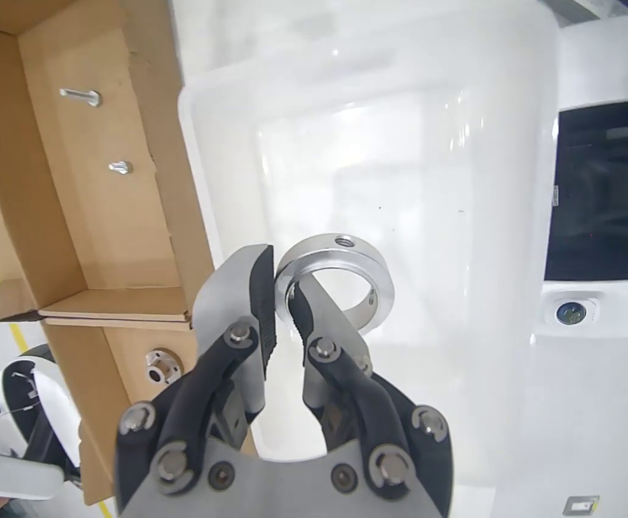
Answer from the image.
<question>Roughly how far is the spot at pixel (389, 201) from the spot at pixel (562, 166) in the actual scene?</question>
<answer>Best guess: 566 millimeters.</answer>
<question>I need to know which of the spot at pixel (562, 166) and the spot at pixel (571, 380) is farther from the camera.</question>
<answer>Probably the spot at pixel (571, 380).</answer>
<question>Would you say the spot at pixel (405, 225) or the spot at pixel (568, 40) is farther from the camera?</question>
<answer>the spot at pixel (568, 40)</answer>
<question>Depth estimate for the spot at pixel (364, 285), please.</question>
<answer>The spot at pixel (364, 285) sits about 281 millimeters away.</answer>
